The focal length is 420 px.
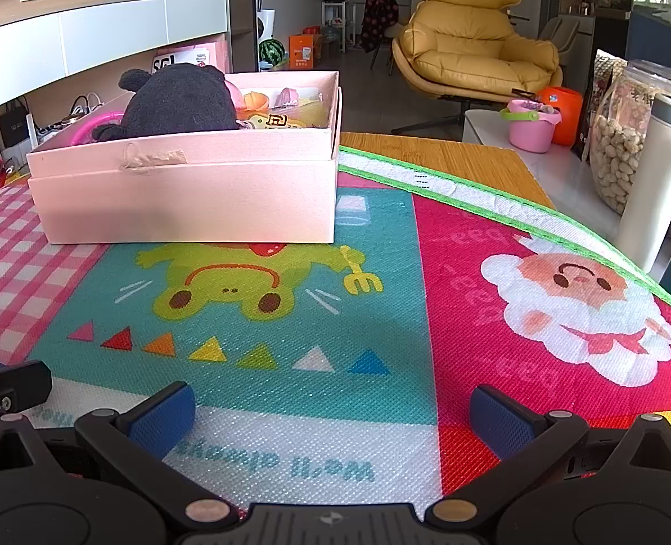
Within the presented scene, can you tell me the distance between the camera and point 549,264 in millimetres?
229

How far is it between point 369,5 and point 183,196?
13.098 feet

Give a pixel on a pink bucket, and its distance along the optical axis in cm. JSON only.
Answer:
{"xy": [535, 123], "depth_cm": 73.1}

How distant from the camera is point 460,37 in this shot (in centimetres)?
183.8

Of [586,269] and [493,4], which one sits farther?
[493,4]

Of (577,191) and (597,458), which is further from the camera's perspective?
(577,191)

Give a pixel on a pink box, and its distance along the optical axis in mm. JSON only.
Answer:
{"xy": [192, 197], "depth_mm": 223}

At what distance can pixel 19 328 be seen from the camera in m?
0.178

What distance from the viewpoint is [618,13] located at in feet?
4.680

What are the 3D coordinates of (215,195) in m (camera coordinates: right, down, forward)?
(-0.066, -0.043, 0.222)

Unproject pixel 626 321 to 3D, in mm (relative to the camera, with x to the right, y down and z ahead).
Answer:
(159, 25, 187)

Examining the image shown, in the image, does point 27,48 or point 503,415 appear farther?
point 27,48

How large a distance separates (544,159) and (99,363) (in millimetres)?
832

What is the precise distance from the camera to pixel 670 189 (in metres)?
0.365

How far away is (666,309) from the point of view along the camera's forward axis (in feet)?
0.666

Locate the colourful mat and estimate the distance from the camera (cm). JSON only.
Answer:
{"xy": [381, 313], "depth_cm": 19.5}

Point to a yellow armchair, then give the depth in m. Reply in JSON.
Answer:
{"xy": [472, 39], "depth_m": 1.826}

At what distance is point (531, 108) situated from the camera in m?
0.763

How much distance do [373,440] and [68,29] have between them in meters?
1.280

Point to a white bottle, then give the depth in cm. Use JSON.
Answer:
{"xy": [664, 179], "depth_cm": 36.5}

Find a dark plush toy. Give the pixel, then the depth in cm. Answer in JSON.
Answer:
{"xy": [183, 99], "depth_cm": 21.9}

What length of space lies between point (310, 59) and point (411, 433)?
416.1 centimetres

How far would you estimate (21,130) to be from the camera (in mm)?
1025
